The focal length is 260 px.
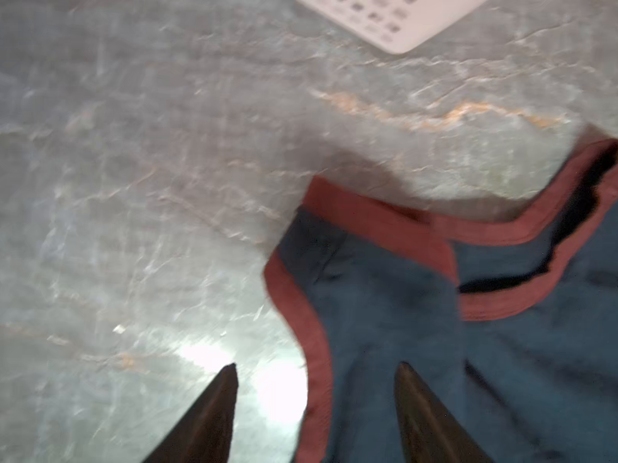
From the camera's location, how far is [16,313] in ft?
0.551

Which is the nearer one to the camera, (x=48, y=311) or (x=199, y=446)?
(x=199, y=446)

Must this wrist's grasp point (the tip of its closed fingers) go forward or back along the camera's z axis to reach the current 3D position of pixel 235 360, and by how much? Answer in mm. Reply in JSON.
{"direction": "forward", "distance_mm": 79}

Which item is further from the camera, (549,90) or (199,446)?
(549,90)

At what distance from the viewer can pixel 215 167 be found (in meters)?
0.170

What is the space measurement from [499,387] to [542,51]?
22.1 cm

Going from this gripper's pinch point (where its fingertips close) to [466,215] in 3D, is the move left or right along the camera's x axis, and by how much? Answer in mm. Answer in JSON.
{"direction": "right", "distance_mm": 106}

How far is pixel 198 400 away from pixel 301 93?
16.3 centimetres

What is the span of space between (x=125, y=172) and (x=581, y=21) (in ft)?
1.068

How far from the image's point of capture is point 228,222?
0.171 meters

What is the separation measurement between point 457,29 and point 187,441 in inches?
9.62

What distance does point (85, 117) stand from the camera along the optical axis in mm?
166

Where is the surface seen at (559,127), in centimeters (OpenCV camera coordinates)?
(17.7, -6.9, 17.8)

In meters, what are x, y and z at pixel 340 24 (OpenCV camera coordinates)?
(0.021, -0.128, 0.170)

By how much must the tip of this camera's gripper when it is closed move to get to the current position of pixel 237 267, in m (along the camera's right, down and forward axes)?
(-0.049, -0.028, 0.078)

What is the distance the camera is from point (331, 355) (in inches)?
6.53

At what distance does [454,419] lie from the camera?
6.7 cm

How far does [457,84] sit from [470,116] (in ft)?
0.073

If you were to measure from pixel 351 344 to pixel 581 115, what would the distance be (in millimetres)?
221

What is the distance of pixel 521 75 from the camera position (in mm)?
176

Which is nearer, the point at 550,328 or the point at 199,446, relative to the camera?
the point at 199,446

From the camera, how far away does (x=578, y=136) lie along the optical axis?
178mm

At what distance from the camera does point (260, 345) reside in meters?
0.174

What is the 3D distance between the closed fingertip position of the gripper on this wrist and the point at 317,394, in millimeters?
91

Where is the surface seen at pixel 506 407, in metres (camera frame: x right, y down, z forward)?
(0.138, 0.115, 0.178)
